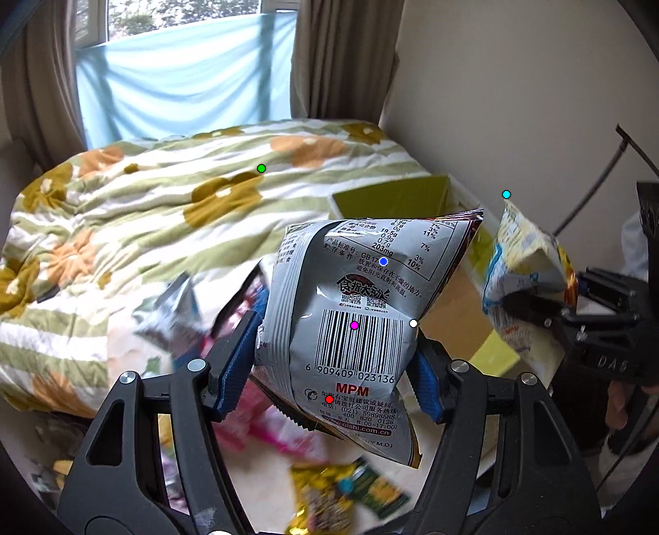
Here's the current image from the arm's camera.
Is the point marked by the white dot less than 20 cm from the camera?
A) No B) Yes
B
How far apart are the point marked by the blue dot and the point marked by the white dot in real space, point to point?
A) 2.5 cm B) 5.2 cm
A
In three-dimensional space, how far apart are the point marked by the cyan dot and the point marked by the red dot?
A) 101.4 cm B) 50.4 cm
A
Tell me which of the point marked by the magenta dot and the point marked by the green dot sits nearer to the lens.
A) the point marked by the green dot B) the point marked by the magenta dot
B
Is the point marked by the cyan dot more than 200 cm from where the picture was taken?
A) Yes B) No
B
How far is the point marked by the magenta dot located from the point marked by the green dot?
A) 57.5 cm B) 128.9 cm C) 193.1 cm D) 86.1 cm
D
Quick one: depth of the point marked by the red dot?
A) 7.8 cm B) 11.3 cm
A
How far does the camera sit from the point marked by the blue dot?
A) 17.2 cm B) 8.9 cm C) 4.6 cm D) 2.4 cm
B
